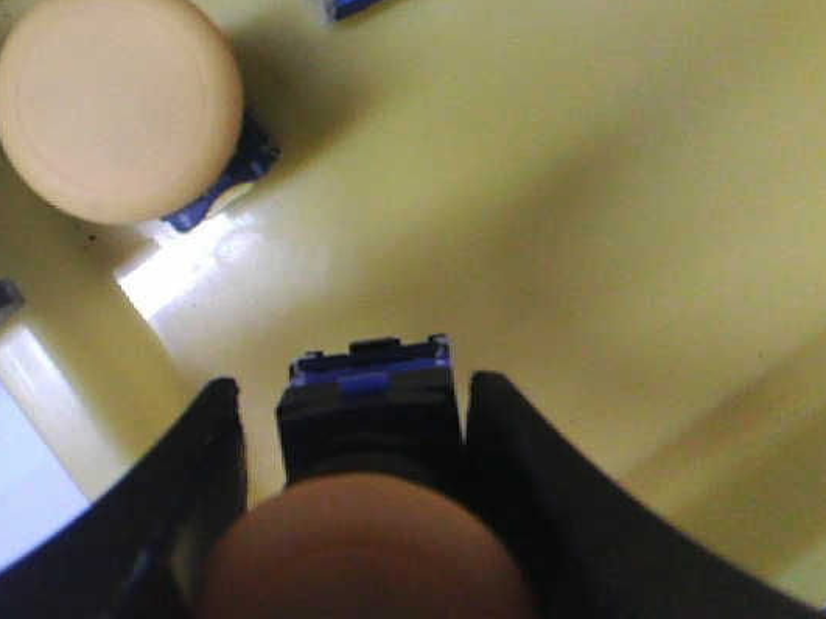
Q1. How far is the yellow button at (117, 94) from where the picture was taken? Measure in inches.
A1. Approximately 4.8 inches.

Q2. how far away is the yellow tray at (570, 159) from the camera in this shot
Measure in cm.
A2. Approximately 20.3 centimetres.

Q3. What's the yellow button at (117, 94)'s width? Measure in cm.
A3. 3.9 centimetres or so.

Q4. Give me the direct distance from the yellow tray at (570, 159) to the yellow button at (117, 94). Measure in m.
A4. Straight line: 0.125 metres.

